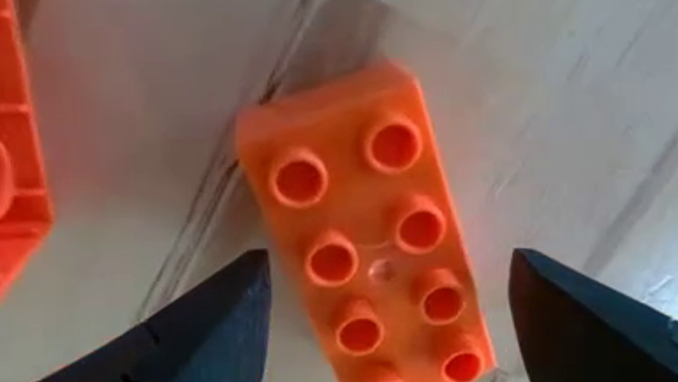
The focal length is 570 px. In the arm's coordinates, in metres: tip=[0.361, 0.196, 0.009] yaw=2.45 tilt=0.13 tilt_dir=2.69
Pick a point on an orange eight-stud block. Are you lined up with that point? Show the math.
Orange eight-stud block: at (340, 159)
Spot straight below the gripper: (395, 272)
Error right in the picture: about -0.011 m
Error up in the picture: about 0.024 m
Picture right, in the arm's axes = (cos(yaw), sin(yaw)) = (cos(2.45), sin(2.45)) = (-0.770, 0.638)
Picture up, in the arm's axes = (-sin(yaw), cos(yaw)) = (-0.638, -0.770)
Move = error right * picture right + error up * picture up = -0.011 * (-0.770, 0.638) + 0.024 * (-0.638, -0.770) = (-0.007, -0.025) m
New position = tip + move = (0.361, 0.196) + (-0.007, -0.025) = (0.354, 0.171) m
Length of the move = sqrt((-0.007)^2 + (-0.025)^2) = 0.026 m
Lined up (within 0.02 m)? 0.026 >= 0.02, so no
